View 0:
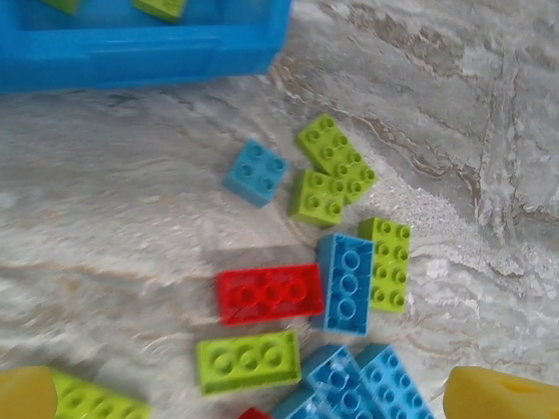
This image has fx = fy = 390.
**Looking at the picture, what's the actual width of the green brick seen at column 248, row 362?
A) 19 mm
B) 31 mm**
B)

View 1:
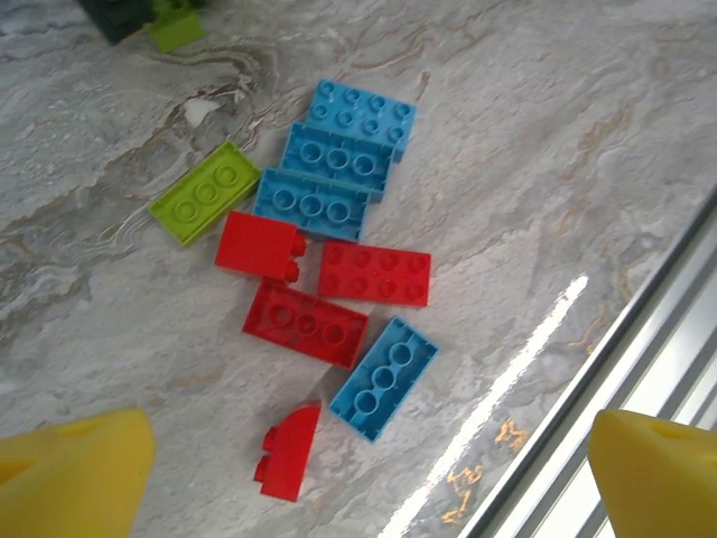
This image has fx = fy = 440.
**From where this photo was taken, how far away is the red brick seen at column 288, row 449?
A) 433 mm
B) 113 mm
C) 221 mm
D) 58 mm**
C)

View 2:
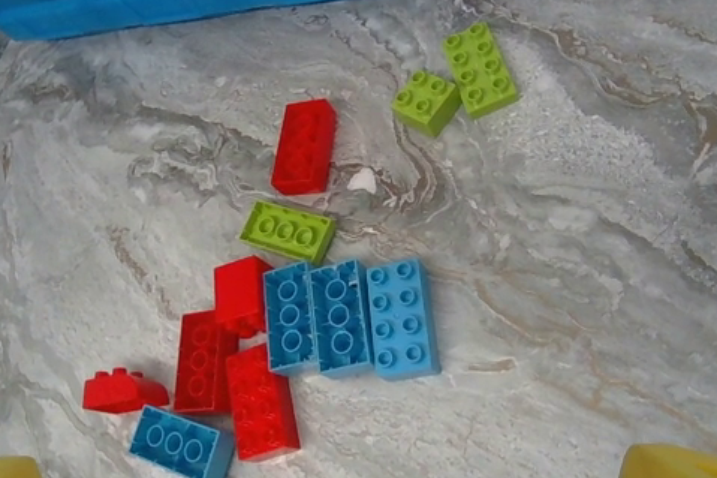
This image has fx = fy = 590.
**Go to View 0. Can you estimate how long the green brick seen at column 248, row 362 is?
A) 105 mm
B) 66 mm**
B)

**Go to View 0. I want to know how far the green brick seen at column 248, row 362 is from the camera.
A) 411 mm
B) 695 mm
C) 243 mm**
C)

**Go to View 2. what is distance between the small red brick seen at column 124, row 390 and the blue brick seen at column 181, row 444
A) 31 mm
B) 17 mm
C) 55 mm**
C)

